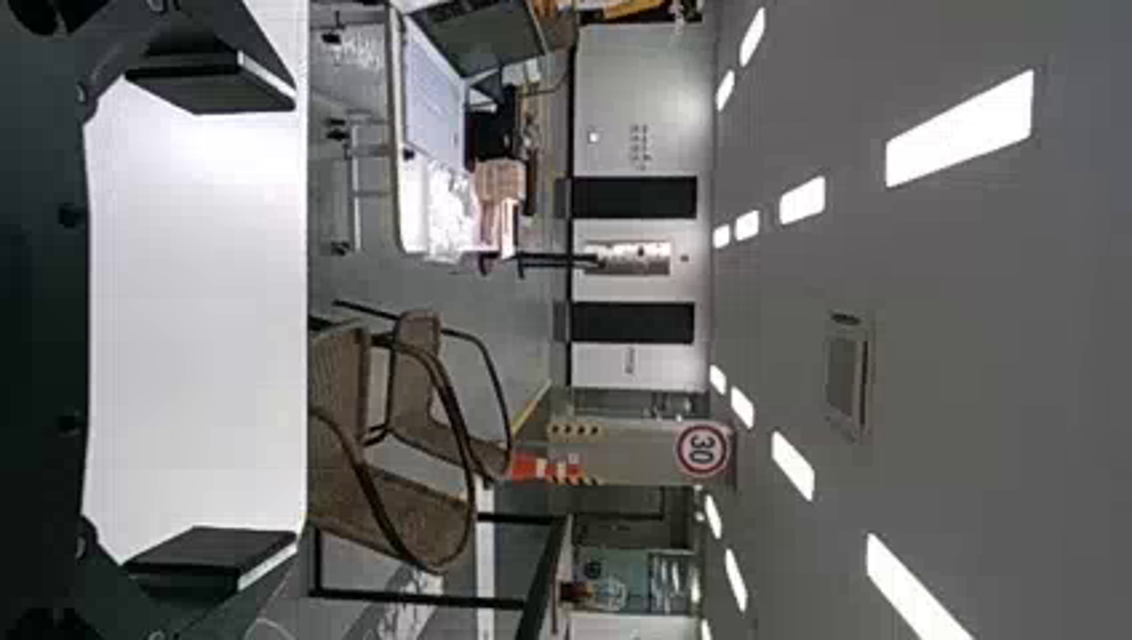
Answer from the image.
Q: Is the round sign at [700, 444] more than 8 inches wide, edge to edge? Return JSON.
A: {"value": true}
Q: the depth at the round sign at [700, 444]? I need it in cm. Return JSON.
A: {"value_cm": 479.0}
